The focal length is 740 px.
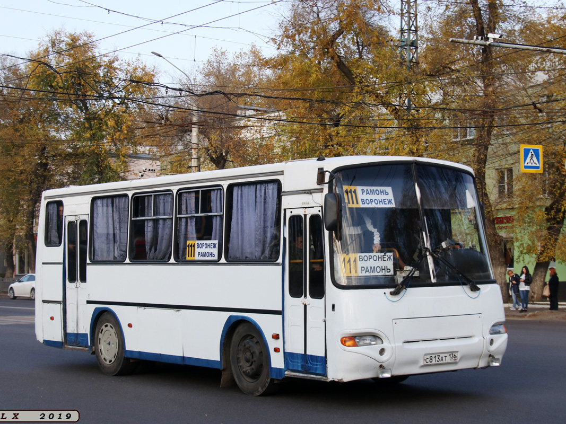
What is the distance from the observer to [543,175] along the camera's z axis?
28.5m

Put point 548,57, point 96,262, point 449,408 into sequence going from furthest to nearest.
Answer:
point 548,57
point 96,262
point 449,408

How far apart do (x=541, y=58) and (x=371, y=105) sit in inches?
255

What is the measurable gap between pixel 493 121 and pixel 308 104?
24.6 ft

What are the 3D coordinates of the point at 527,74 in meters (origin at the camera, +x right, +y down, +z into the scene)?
(9.02, -5.08, 27.06)

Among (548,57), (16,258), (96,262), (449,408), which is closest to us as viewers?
(449,408)

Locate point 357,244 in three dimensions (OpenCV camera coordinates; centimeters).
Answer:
(82, 36, 808)

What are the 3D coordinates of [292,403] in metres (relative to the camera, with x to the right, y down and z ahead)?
(0.11, 2.24, 8.58)

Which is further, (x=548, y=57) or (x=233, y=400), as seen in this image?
(x=548, y=57)

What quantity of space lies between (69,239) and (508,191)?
23.8 m

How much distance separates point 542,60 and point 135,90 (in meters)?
25.0

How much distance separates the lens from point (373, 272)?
8001mm

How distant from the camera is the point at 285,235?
8773 millimetres

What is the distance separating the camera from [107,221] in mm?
11952

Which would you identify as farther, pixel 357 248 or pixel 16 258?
pixel 16 258

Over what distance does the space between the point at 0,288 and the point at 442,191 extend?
164 feet

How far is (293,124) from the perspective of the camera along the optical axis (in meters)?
31.2

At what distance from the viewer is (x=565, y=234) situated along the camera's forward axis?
2854cm

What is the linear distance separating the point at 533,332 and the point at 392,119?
41.2ft

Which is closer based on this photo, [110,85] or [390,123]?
[390,123]

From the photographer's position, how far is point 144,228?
11.1 m

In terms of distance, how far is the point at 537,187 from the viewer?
2802 centimetres

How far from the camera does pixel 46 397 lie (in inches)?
370
